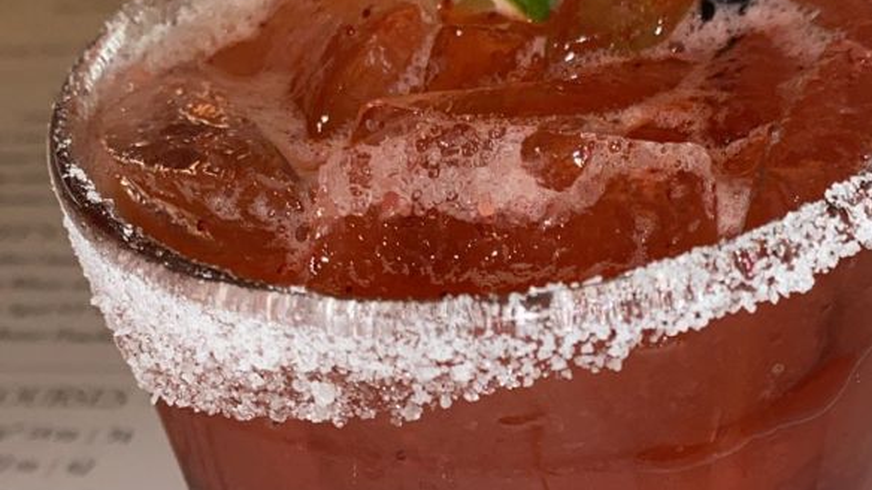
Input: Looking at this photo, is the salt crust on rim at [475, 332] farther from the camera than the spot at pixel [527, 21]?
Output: nope
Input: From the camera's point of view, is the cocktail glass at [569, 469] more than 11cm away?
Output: yep
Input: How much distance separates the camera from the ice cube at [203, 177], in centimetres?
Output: 21cm
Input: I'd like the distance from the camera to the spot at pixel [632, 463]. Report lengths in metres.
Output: 0.20m
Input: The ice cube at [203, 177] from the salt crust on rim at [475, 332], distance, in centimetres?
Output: 4cm
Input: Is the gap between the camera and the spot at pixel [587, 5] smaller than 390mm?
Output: yep
